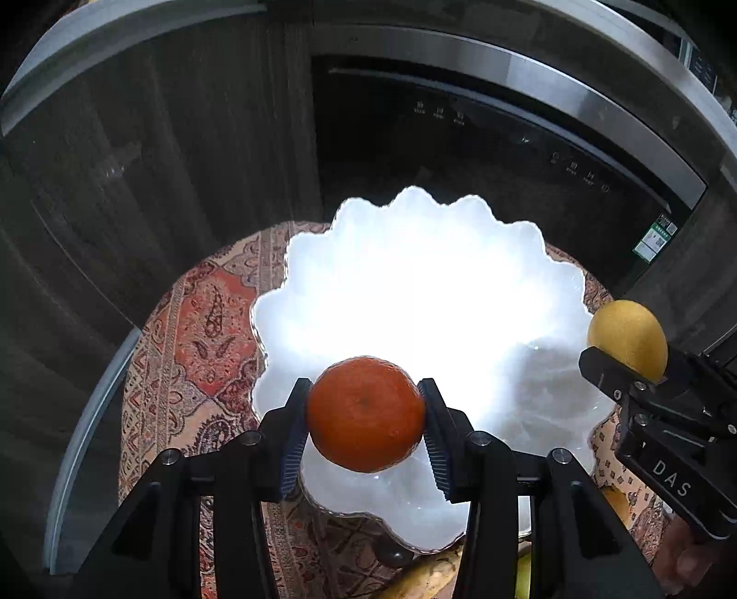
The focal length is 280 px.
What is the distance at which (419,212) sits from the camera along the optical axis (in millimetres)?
252

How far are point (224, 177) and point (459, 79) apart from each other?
13.61 inches

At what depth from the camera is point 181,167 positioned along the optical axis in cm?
26.2

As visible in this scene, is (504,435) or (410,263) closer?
(504,435)

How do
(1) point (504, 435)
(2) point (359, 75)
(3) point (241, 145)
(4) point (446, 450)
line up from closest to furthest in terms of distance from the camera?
(4) point (446, 450)
(1) point (504, 435)
(2) point (359, 75)
(3) point (241, 145)

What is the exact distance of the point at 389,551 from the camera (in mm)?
151

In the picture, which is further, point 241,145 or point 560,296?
point 241,145

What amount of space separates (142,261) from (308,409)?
32.7 centimetres

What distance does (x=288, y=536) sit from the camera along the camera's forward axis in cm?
15.7

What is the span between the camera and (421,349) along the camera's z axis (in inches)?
9.32

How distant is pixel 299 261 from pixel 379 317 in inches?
3.26

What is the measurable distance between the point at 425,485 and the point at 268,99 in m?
0.508

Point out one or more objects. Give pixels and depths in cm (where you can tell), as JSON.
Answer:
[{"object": "white scalloped bowl", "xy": [415, 277], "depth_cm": 26.0}, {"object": "orange mandarin", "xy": [365, 415], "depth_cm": 8.9}, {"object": "banana", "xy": [429, 576]}, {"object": "patterned cloth", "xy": [198, 332], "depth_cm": 24.2}]

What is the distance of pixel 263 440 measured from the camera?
73 mm

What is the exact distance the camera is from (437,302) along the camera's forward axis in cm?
25.6

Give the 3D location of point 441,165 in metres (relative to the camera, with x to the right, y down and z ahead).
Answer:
(0.113, -0.215, 0.363)

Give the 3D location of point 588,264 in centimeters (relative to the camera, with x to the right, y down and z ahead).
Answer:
(36.2, -7.8, 34.8)

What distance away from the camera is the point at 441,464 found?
0.074 metres
